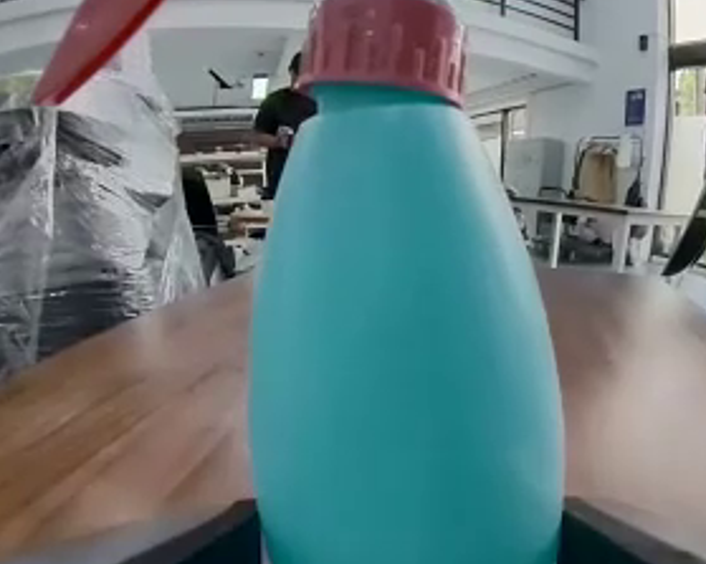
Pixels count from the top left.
**Question:** please estimate depth for the spot at pixel (153, 484)
Answer in centimeters. Number only.
**Answer:** 14.9

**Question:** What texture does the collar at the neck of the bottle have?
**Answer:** Vertical ridges

**Question:** please estimate depth for the spot at pixel (188, 18)
Answer in centimeters. Number only.
**Answer:** 288.6

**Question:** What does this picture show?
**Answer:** A teal bottle with a red top stands close to the camera over a wooden surface, with a plastic-wrapped stack and a person in the room behind it.

**Question:** From where the camera is, is the spray bottle at (403, 393) the more distant one compared to the spot at pixel (603, 21)?
**Answer:** No.

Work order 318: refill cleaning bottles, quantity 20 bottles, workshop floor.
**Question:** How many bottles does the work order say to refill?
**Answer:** The work order says to refill 20 bottles.

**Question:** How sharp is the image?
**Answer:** Rather soft and slightly blurry

